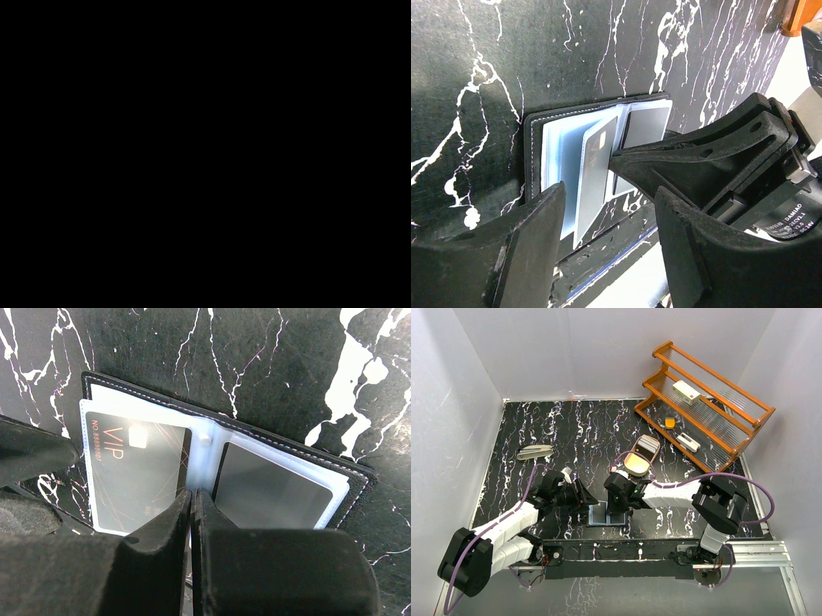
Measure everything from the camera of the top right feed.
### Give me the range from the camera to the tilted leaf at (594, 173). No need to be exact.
Looks like 19 centimetres.

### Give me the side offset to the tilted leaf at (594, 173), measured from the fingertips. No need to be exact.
Just about 1 centimetre to the left.

